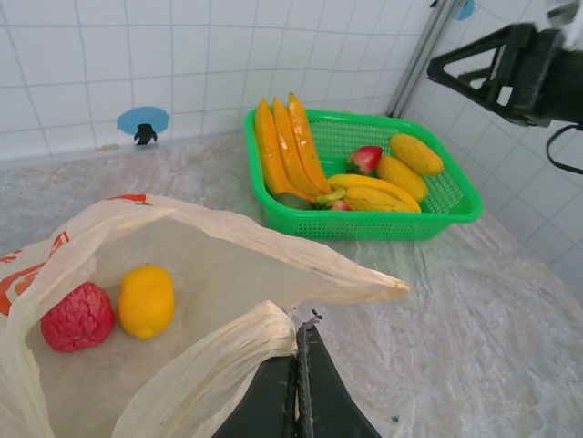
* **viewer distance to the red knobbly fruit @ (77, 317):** 34.9 centimeters
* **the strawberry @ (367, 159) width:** 5.4 centimeters
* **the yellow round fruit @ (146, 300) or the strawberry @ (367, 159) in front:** The yellow round fruit
